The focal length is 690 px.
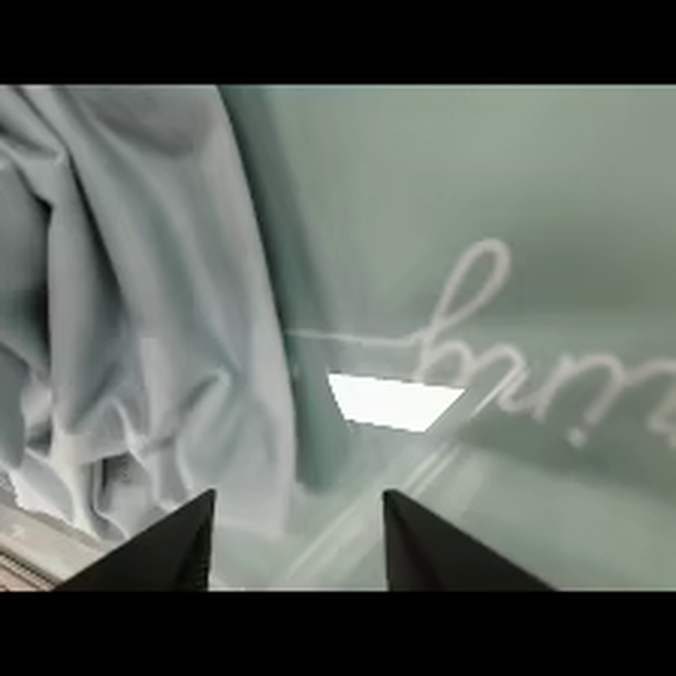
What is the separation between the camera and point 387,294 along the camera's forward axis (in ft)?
0.53

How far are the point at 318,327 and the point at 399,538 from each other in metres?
0.06

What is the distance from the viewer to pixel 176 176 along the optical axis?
0.616ft

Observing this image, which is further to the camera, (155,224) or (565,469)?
(155,224)

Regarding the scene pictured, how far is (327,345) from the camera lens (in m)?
0.18

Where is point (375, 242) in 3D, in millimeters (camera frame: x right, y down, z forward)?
(19, -30, 156)

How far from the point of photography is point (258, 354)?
200mm

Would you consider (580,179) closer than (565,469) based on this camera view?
Yes

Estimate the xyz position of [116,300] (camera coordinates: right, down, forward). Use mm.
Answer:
(-59, -25, 229)

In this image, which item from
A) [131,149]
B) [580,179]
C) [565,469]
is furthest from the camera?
[131,149]

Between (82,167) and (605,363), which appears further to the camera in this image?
(82,167)

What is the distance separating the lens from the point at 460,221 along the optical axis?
0.457ft

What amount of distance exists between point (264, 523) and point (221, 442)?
28 millimetres

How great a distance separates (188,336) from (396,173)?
0.09 metres

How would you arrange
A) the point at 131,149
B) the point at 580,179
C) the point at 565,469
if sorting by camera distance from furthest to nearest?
the point at 131,149
the point at 565,469
the point at 580,179

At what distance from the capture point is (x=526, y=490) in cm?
16.0

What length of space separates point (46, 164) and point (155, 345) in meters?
0.07

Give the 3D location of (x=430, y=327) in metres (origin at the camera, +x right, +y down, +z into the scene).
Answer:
(0.031, -0.011, 0.156)

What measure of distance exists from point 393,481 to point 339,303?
0.173ft

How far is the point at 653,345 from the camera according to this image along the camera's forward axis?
0.12 m

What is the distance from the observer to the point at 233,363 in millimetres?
208

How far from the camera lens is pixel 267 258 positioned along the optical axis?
181 mm
